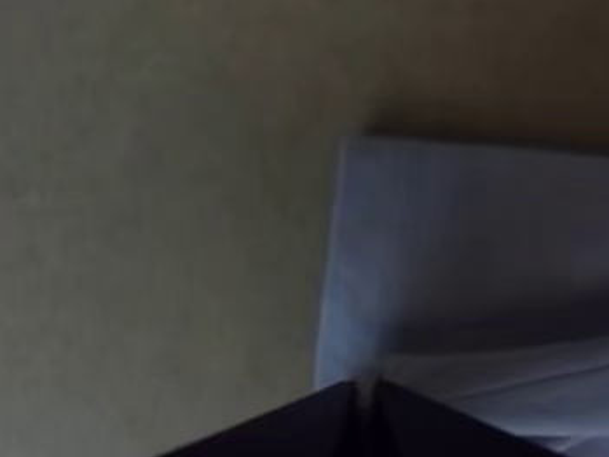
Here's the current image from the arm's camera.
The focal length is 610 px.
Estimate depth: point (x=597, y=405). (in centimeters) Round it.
approximately 14 cm
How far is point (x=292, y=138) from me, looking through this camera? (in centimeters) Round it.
approximately 16 cm
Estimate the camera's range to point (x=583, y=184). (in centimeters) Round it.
approximately 15 cm
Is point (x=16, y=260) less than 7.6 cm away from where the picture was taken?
no
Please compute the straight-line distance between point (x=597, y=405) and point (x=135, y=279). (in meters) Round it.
approximately 0.13 m
